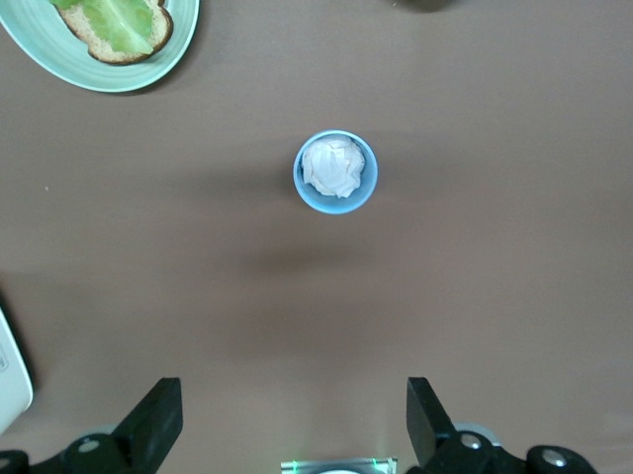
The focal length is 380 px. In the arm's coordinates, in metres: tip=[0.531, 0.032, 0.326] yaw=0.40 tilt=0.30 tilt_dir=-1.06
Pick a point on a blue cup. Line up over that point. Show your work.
Blue cup: pixel (328, 204)
Spot straight below the gripper: (301, 190)
Gap right in the picture ≈ 0.029 m
Gap up in the picture ≈ 0.004 m
Picture right, in the arm's axes = (cos(yaw), sin(yaw)) = (cos(0.40), sin(0.40)) = (0.921, 0.389)
Picture up, in the arm's axes = (-sin(yaw), cos(yaw)) = (-0.389, 0.921)
Move = gap right * picture right + gap up * picture up = 0.029 * (0.921, 0.389) + 0.004 * (-0.389, 0.921) = (0.025, 0.015) m
Target = tip + move = (0.531, 0.032) + (0.025, 0.015) = (0.556, 0.047) m
Distance to move = sqrt(0.025^2 + 0.015^2) = 0.029 m
Already lined up (within 0.02 m)? 0.029 >= 0.02, so no
